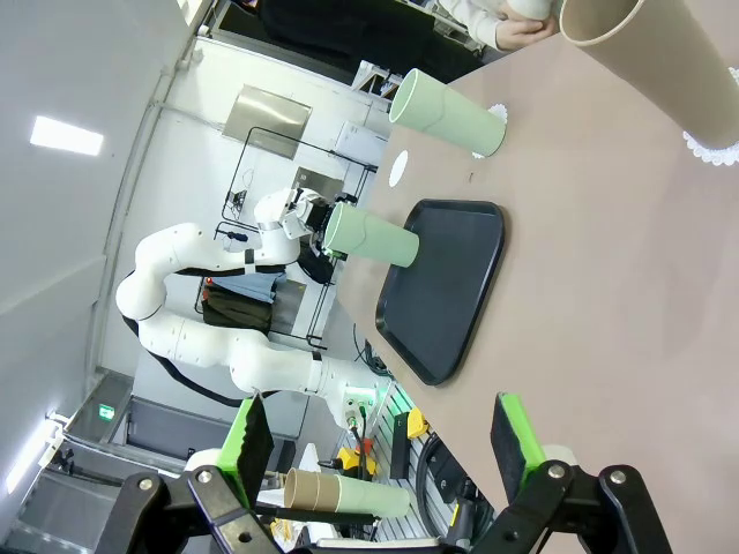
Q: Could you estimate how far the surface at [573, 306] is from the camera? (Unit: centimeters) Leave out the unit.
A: 37
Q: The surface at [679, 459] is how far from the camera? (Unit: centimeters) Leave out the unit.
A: 22
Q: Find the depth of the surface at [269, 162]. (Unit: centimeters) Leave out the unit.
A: 411
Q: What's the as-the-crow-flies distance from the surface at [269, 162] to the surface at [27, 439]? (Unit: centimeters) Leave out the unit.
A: 355
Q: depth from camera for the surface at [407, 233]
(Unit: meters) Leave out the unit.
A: 0.75
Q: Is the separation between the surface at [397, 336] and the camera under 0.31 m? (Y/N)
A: N.
